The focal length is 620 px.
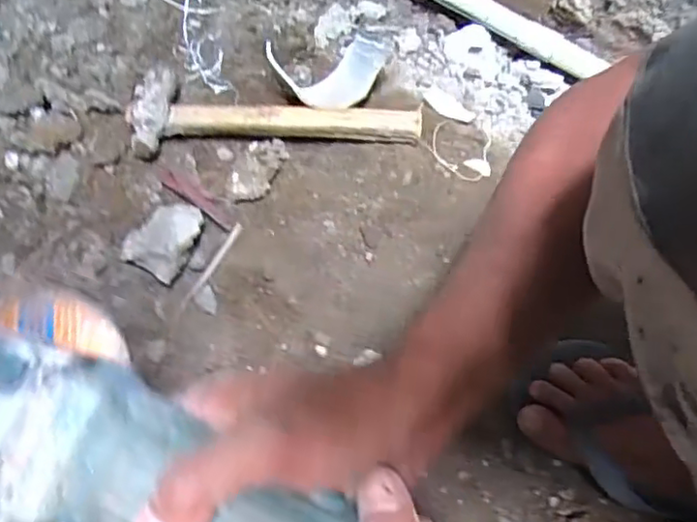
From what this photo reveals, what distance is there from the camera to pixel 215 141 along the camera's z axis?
683mm

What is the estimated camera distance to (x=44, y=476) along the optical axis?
0.24m

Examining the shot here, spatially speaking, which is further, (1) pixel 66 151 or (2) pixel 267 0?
(2) pixel 267 0

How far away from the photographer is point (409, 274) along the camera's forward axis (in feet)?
2.00

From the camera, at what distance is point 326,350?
1.911ft

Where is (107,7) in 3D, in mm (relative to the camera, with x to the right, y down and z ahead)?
(-308, -325, 772)

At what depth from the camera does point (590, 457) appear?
1.724 ft

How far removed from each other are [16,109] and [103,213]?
179mm

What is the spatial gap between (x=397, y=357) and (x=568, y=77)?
539 millimetres

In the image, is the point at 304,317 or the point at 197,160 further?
the point at 197,160

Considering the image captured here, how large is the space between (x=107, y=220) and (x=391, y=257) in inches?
11.61

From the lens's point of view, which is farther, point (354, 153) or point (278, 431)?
point (354, 153)

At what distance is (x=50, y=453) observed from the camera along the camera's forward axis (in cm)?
23.9

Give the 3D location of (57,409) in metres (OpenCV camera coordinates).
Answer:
(-0.116, 0.060, 0.240)

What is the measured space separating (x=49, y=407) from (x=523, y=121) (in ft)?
2.00

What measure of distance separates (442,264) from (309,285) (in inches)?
5.24

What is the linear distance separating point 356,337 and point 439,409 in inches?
11.95

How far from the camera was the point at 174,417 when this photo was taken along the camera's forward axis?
265 millimetres

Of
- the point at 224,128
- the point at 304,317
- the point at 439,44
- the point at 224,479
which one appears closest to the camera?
the point at 224,479

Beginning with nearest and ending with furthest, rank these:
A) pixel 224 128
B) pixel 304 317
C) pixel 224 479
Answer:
pixel 224 479, pixel 304 317, pixel 224 128

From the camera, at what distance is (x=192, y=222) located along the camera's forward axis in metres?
0.61

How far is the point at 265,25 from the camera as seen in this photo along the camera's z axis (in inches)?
30.20

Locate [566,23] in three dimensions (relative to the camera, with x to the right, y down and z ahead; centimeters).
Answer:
(24.7, -27.0, 71.8)
